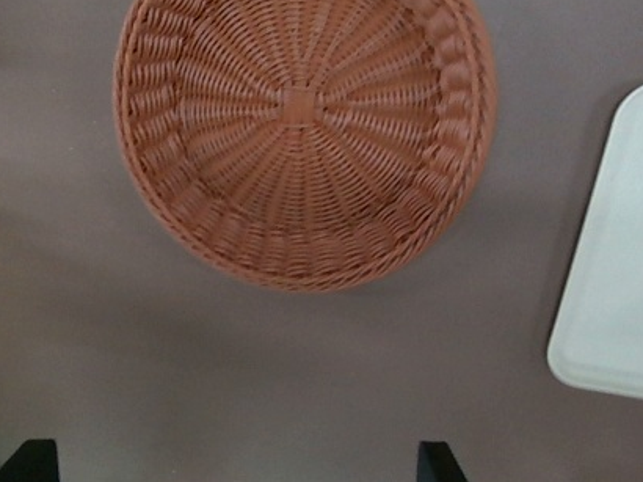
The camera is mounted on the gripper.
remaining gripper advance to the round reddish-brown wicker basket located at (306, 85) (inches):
14.2
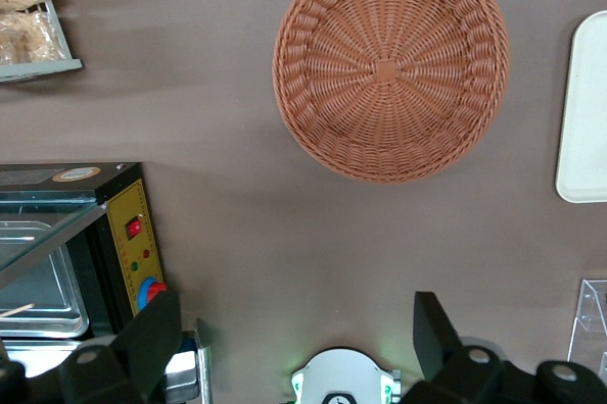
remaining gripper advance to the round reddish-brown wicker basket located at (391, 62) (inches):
15.5
